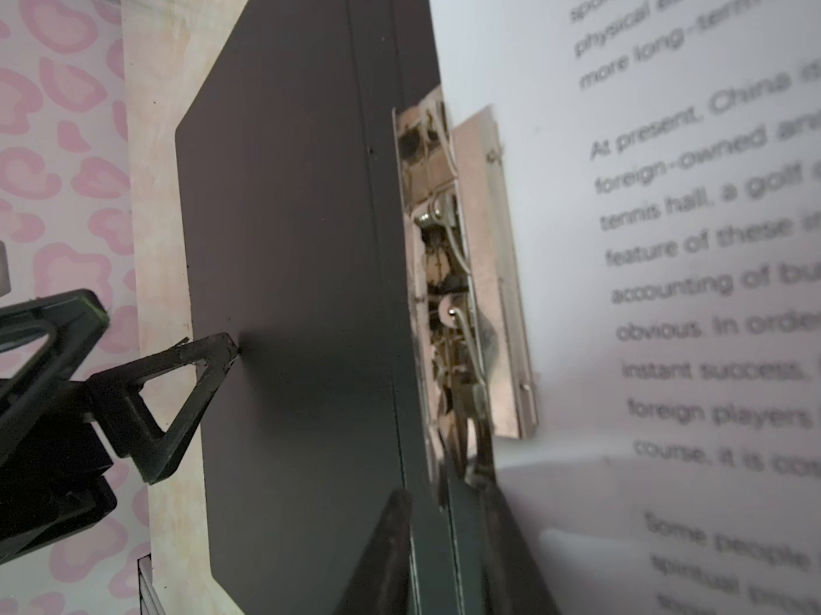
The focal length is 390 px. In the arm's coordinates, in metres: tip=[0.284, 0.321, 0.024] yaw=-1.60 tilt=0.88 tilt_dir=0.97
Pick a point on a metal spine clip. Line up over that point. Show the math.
Metal spine clip: pixel (452, 277)
Going straight down, the gripper lands at: (467, 495)
Error right in the image ≈ -0.002 m
Error up in the image ≈ 0.053 m
Image right, in the arm's axes = (cos(yaw), sin(yaw)) = (cos(-1.60), sin(-1.60)) = (-0.029, -1.000)
Image up, in the arm's axes = (-sin(yaw), cos(yaw)) = (1.000, -0.029)
Move = error right * image right + error up * image up = -0.002 * (-0.029, -1.000) + 0.053 * (1.000, -0.029) = (0.053, 0.000) m
Goal = tip + move = (0.284, 0.321) + (0.053, 0.000) = (0.337, 0.321) m
Distance to move = sqrt(0.053^2 + 0.000^2) = 0.053 m
Lined up already (within 0.02 m)? 0.053 >= 0.02, so no
